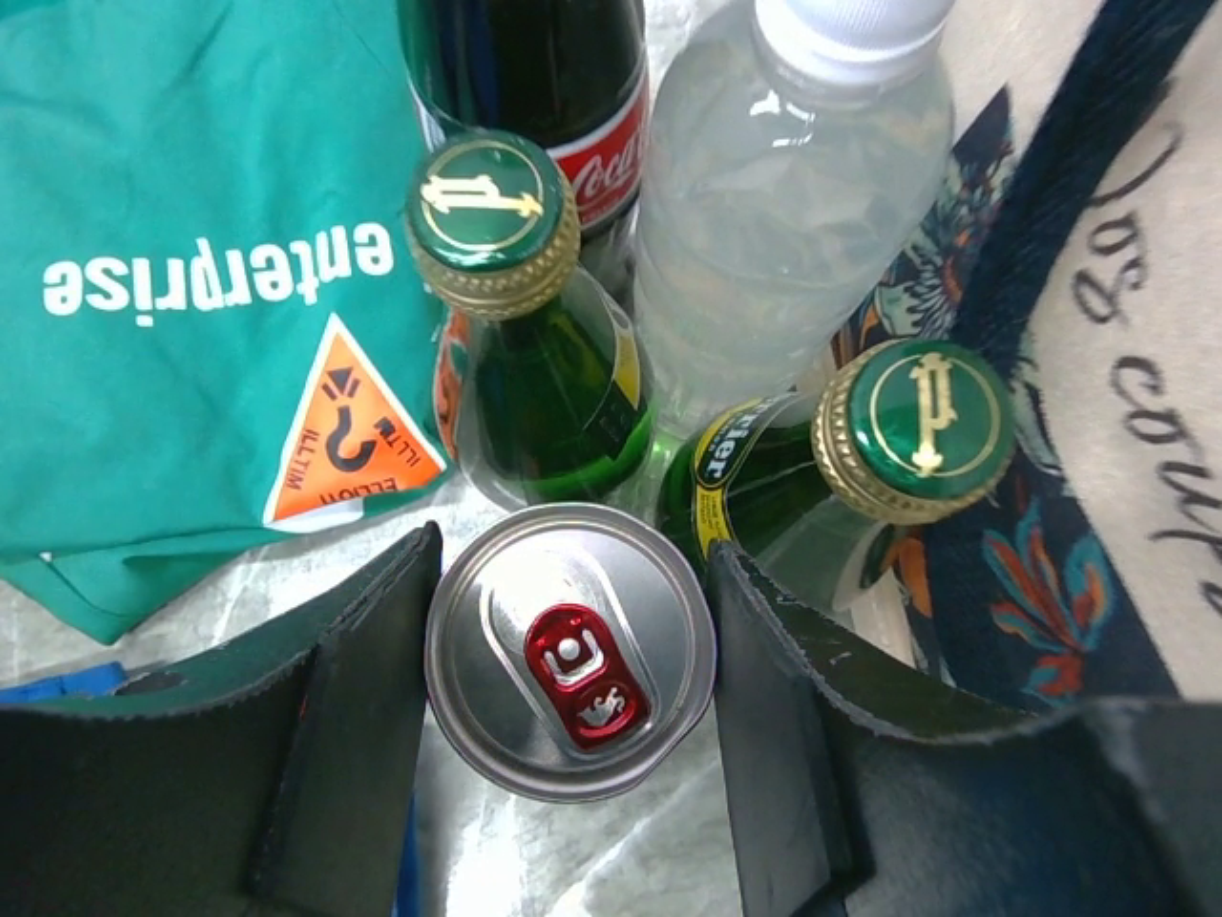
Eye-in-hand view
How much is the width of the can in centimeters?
roughly 4.8 centimeters
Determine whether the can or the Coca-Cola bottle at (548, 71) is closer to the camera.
the can
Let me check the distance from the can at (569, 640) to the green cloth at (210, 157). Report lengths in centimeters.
roughly 23.8 centimeters
